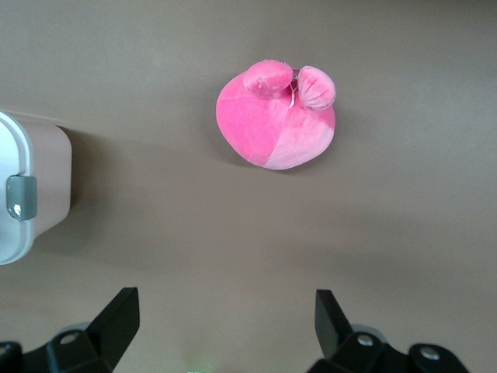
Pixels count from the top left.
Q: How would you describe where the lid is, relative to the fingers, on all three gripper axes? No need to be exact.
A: Left: 317 millimeters / up: 39 millimeters / forward: 268 millimeters
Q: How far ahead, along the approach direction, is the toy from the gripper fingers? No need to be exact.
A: Roughly 248 millimeters
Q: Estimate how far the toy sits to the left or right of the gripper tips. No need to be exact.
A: Right: 46 millimeters
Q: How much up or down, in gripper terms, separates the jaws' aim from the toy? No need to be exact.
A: Up: 128 millimeters
